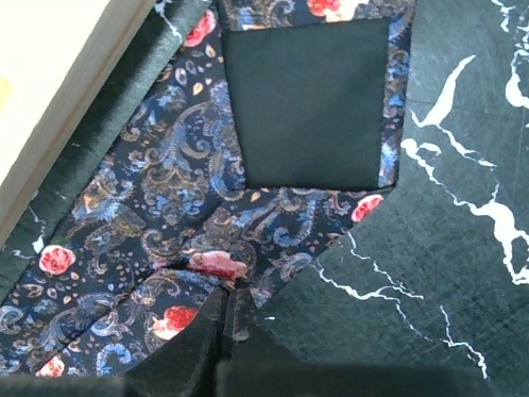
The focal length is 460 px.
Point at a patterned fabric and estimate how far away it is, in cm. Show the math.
Pixel: (168, 232)
Edges: (120, 135), (306, 264)
Size in the image = sqrt((306 - 120)^2 + (264 - 135)^2) = 226 px
Actual size ≈ 7.3 cm
Depth = focal length * actual size / size in the image = 460 * 7.3 / 226 = 14.9 cm
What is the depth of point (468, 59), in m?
0.135
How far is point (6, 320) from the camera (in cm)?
16.0
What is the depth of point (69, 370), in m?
0.170
